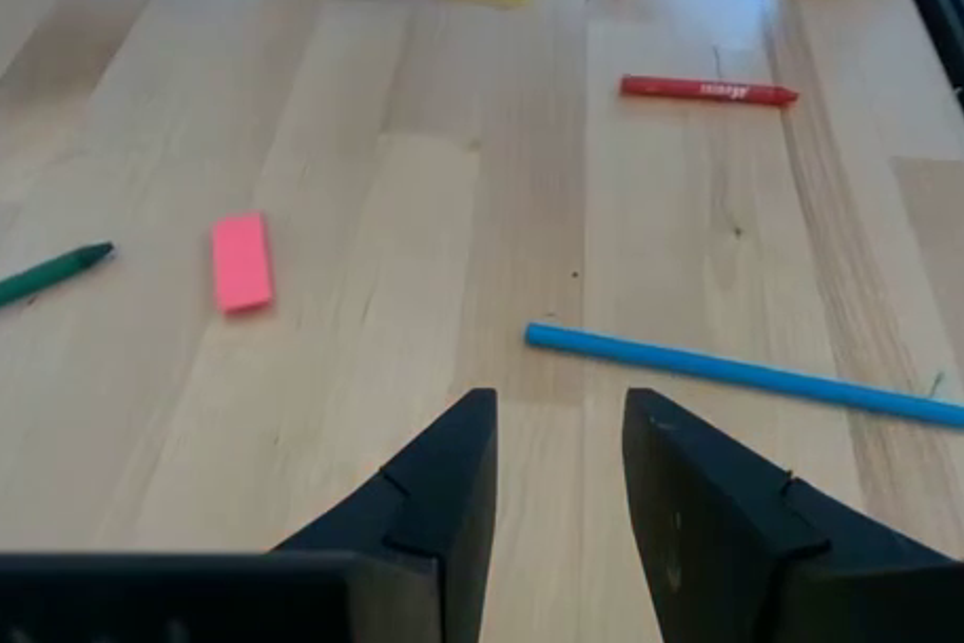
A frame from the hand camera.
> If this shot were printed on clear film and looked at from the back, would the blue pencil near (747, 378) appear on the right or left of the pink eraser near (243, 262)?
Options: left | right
left
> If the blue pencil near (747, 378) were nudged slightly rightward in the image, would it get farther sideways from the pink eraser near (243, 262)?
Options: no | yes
yes
